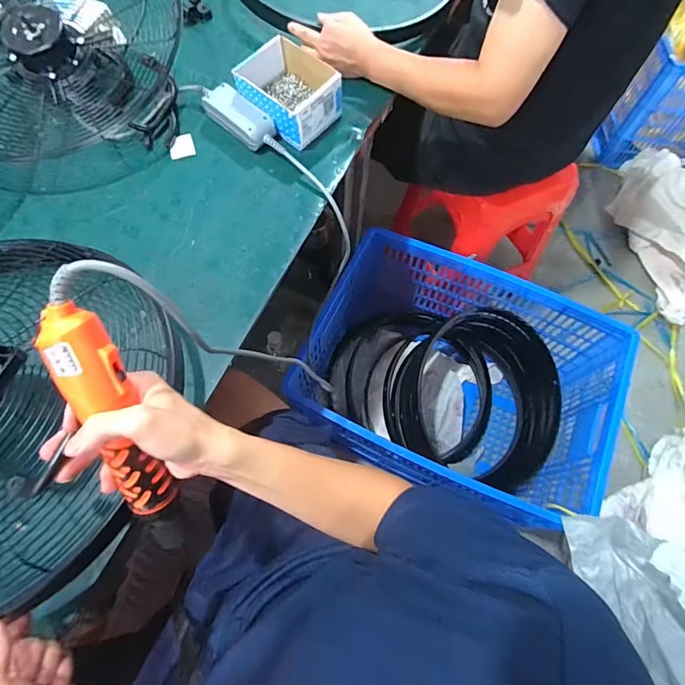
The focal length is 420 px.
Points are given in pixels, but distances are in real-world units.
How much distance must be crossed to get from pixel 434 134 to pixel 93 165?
0.620 m

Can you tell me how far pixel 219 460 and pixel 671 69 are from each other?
5.795ft

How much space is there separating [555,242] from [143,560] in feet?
5.189

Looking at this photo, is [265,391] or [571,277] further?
[571,277]

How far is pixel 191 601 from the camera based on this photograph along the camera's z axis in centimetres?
55.2

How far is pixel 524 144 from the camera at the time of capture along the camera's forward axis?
0.759 meters

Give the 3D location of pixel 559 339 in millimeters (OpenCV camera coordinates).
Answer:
(546, -8, 1067)

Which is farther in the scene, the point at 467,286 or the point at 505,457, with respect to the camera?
the point at 505,457

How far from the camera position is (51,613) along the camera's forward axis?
408 mm

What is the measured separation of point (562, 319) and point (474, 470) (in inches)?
18.06

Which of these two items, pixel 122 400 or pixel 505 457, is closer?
pixel 122 400

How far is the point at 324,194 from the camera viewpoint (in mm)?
635

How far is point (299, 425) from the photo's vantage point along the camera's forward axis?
0.670m

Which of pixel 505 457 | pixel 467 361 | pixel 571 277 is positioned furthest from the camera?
pixel 571 277

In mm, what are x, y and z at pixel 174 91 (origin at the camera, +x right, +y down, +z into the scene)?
(-269, -401, 678)

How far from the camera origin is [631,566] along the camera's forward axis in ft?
2.225

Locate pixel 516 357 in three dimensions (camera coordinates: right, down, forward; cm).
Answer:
(48.2, 4.1, 117.2)

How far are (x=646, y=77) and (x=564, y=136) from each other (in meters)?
0.974

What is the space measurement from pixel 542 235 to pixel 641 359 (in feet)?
1.900

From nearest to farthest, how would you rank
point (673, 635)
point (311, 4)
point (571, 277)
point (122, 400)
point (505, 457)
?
1. point (122, 400)
2. point (673, 635)
3. point (311, 4)
4. point (505, 457)
5. point (571, 277)

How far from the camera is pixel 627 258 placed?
146.6 cm

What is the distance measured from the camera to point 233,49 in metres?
0.751

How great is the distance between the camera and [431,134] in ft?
2.812
